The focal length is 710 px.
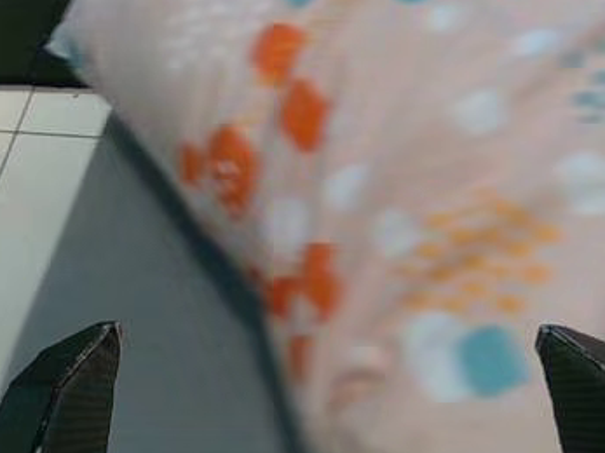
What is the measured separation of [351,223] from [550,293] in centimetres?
7.9

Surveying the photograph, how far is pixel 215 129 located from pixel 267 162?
4.4 centimetres

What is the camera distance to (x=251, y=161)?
0.318 metres

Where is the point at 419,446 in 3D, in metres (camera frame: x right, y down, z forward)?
(0.037, 0.071, 0.227)

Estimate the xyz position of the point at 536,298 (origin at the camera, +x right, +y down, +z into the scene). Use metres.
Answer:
(0.072, 0.022, 0.220)

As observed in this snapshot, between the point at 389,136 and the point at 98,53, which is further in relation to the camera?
the point at 98,53

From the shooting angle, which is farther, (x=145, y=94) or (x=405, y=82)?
(x=145, y=94)

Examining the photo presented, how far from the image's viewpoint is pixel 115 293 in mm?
453

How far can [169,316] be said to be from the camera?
0.435m

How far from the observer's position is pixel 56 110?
1.138 metres

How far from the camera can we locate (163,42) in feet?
1.251

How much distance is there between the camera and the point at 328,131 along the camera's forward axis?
28.5 centimetres

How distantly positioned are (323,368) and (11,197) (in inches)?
36.04

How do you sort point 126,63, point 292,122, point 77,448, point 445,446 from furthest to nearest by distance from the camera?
point 126,63 > point 292,122 > point 445,446 > point 77,448

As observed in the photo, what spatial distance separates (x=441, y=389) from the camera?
0.737 ft

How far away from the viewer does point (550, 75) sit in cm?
24.9

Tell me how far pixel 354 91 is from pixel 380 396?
11.7cm

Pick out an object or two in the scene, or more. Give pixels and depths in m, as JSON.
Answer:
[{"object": "spotted fabric", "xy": [503, 105], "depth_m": 0.249}, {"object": "grey seat", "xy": [169, 401], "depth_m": 0.409}]
